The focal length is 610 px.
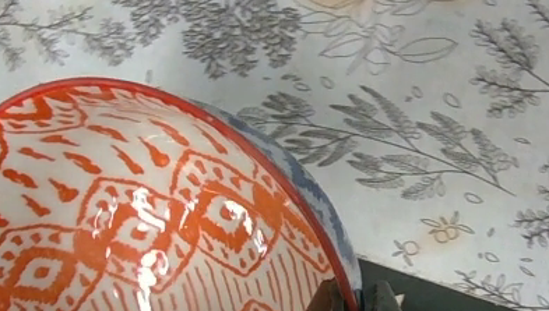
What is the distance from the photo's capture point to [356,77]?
9.02 inches

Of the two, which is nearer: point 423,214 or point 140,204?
point 140,204

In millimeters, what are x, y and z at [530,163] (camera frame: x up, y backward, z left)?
(-3, -209, -92)

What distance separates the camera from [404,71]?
0.223 meters

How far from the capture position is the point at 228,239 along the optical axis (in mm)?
187

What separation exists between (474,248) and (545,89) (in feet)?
0.208

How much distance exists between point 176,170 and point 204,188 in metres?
0.010

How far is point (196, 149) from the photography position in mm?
165

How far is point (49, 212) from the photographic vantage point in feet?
0.583

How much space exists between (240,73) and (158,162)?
82mm

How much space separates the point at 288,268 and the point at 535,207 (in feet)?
0.320

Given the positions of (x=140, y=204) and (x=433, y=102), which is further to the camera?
(x=433, y=102)

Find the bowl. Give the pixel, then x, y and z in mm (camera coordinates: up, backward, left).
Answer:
(120, 248), at (-29, -192, 47)

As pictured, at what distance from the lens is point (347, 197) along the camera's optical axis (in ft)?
0.769

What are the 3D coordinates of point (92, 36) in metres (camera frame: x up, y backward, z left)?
(0.048, -0.267, 0.073)

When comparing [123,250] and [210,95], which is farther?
[210,95]

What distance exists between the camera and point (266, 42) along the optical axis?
24.1cm

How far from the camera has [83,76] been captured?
272 mm
